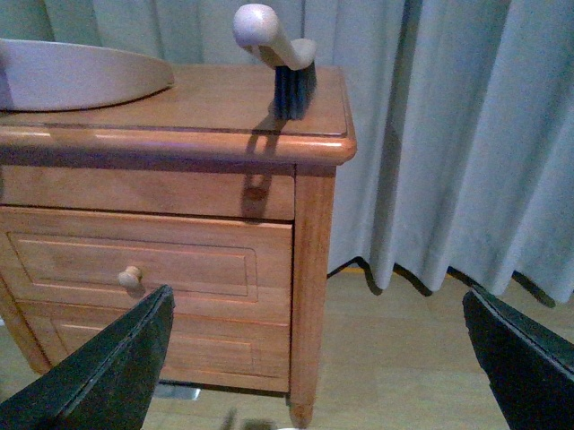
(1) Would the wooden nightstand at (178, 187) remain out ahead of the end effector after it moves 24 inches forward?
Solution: no
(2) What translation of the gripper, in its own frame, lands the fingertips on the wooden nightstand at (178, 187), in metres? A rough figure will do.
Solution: left 0.12 metres, down 0.08 metres, forward 0.25 metres
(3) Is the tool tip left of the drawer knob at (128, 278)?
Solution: no
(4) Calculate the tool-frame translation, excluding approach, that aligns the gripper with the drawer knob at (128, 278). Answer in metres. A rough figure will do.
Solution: left 0.20 metres, down 0.20 metres
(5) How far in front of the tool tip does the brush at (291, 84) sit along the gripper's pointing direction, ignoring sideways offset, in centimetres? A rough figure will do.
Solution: approximately 28 centimetres
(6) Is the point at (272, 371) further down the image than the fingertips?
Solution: yes
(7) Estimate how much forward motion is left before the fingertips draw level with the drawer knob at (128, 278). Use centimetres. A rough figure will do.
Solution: approximately 26 centimetres
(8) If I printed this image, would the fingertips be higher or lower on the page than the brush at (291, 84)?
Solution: lower
